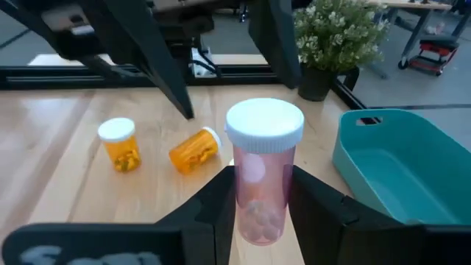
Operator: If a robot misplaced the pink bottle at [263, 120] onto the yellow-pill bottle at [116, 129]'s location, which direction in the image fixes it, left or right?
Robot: Right.
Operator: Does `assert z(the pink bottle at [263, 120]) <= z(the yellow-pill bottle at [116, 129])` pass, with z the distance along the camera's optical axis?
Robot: Yes.
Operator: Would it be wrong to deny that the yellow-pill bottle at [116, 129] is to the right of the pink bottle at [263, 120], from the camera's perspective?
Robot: No.
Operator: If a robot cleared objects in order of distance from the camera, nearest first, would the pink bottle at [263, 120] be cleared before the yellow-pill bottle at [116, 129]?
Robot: Yes.
